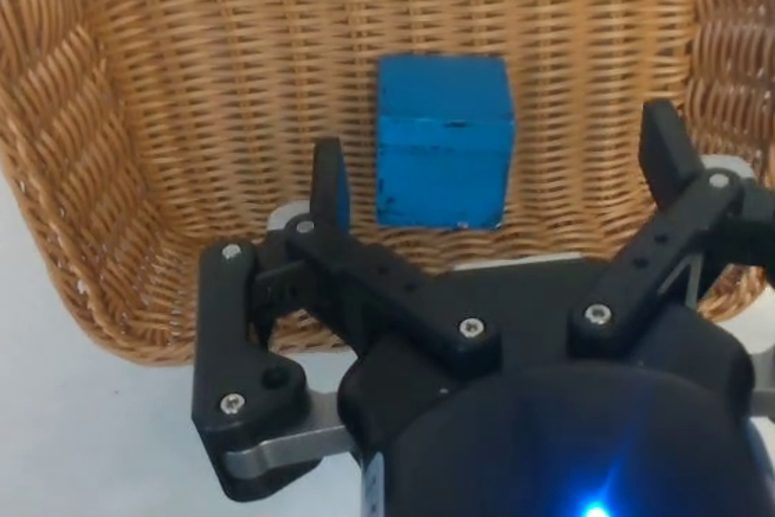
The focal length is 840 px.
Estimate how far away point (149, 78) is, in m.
0.351
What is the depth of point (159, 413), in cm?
49.1
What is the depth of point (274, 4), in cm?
33.4
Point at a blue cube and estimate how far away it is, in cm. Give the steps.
Position in the image: (445, 104)
Opposite edges: (444, 226), (447, 57)
Size in pixels = √((447 − 444)² + (226 − 57)²) = 169 px
Real size ≈ 6.8 cm
Distance from the camera = focal length × real size / size in pixels = 840 × 6.8 / 169 = 33.8 cm
